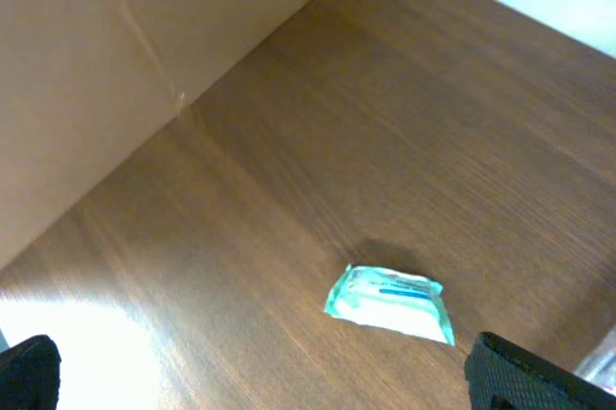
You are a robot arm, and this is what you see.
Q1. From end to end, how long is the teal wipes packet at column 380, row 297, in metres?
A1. approximately 0.113 metres

